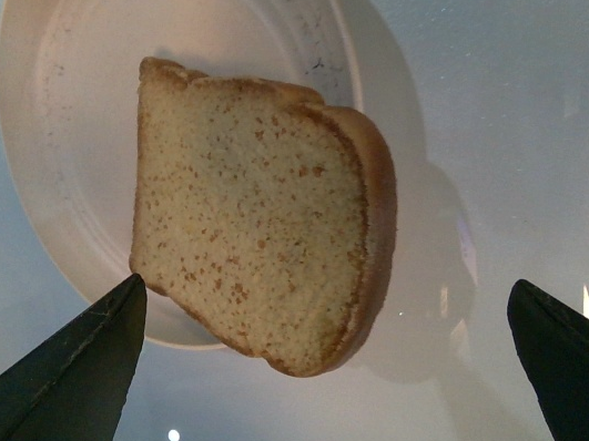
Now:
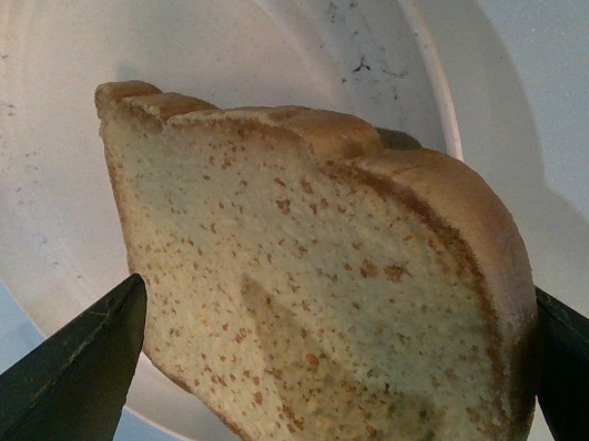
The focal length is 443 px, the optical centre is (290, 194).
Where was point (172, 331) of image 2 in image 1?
[160, 244]
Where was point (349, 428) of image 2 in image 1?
[278, 288]
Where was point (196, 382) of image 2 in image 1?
[172, 284]
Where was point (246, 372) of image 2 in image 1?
[213, 264]
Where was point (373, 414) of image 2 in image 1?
[294, 273]
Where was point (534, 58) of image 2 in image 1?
[427, 75]
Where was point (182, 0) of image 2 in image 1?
[211, 9]
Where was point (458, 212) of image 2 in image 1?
[354, 133]
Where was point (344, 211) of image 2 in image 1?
[294, 134]
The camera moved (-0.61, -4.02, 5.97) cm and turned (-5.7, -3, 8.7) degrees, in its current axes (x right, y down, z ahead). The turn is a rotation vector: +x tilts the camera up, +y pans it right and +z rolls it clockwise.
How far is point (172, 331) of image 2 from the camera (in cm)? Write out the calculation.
Same point in image 1: (160, 244)
Lens distortion: small
With the camera's turn undone = (160, 244) rotated by (5.7, 3, -8.7) degrees = (191, 216)
Shift in y = 216 − 331 = -115 px
Pixels from centre = 216 − 194 = 22 px
Depth = (focal length × move down − pixels from centre × move ahead) / shift = (443 × (-4.02) − 22 × 5.97) / (-115) = (-1780.86 − 131.34) / (-115) = -1912.2 / (-115) = 16.6 cm
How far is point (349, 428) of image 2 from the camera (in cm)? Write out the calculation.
Same point in image 1: (278, 288)
Lens distortion: small
With the camera's turn undone = (278, 288) rotated by (5.7, 3, -8.7) degrees = (312, 242)
Shift in y = 242 − 428 = -186 px
Pixels from centre = 242 − 194 = 48 px
Depth = (focal length × move down − pixels from centre × move ahead) / shift = (443 × (-4.02) − 48 × 5.97) / (-186) = (-1780.86 − 286.56) / (-186) = -2067.42 / (-186) = 11.1 cm
